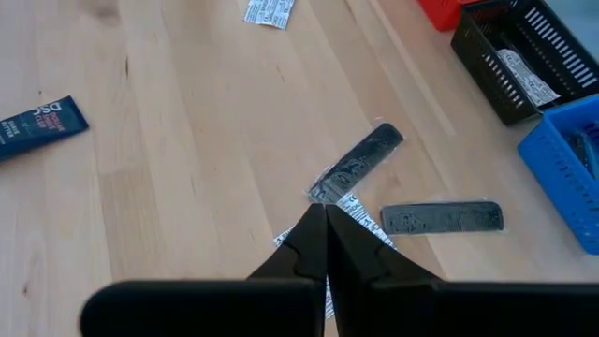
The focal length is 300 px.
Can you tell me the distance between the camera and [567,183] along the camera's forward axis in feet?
0.96

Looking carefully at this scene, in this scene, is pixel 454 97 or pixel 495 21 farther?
pixel 495 21

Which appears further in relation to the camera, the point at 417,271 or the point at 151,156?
the point at 151,156

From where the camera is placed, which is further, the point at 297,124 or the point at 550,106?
the point at 550,106

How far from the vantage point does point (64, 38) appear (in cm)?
34.7

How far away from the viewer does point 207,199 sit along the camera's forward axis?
289mm

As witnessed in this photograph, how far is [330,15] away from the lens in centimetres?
39.7

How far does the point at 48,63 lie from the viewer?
0.33 m

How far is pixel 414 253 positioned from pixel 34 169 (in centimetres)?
36.9

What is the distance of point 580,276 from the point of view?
292 millimetres

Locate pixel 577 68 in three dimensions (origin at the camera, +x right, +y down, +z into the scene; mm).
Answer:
(321, -112, 345)

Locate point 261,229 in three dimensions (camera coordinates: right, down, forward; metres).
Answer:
(-0.034, 0.059, 0.283)

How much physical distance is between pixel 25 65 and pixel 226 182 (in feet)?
0.85

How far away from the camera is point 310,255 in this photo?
6.9 centimetres

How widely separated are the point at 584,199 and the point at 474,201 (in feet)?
0.30

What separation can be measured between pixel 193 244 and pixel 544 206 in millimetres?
358

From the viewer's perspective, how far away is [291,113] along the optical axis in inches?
13.15

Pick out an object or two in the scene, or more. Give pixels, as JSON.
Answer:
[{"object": "clear packet", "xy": [348, 208]}]
